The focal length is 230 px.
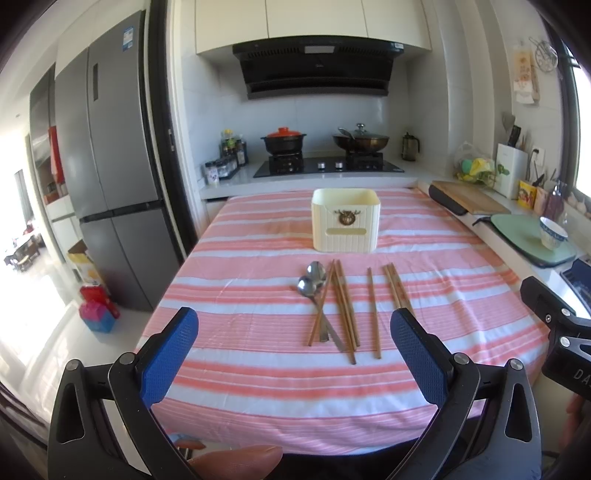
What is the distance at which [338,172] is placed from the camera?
1.026 meters

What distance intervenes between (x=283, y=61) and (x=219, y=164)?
708mm

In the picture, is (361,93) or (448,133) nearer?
(448,133)

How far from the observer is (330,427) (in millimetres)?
218

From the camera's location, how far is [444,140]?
93.1 centimetres

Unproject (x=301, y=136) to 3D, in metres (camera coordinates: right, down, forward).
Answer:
(0.043, -0.576, 1.122)

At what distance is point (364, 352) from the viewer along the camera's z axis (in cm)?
31.3

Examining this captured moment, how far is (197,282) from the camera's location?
49.2 cm

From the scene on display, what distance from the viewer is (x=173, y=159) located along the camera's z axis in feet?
2.728

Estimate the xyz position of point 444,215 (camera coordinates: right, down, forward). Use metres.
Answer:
(0.553, -0.105, 0.698)

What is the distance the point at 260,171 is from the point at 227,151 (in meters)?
0.324

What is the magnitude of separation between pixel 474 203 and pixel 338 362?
0.711 m

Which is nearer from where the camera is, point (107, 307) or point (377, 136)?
point (377, 136)

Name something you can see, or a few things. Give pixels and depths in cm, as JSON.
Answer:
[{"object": "fridge", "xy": [110, 178], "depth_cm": 87.8}, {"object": "cream utensil box", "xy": [345, 220], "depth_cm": 51.1}, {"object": "pink striped tablecloth", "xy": [259, 280], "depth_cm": 48.9}]

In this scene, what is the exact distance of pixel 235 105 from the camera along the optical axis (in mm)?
1272

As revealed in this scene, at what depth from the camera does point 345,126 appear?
134.2cm

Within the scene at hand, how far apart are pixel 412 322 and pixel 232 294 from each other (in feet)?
1.346

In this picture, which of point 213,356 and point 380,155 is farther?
point 380,155
